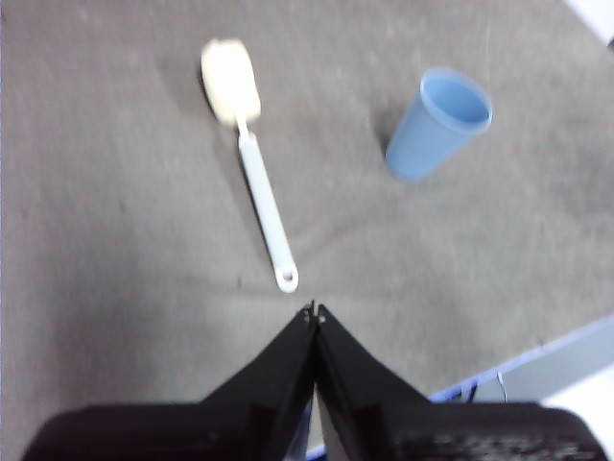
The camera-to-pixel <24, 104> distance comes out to 15.7 in.
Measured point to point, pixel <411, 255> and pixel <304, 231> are 4.6 in apart.
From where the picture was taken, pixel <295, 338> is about 4.2 in away.
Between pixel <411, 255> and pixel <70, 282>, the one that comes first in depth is pixel <70, 282>.
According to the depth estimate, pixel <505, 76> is 27.3 in from the camera.
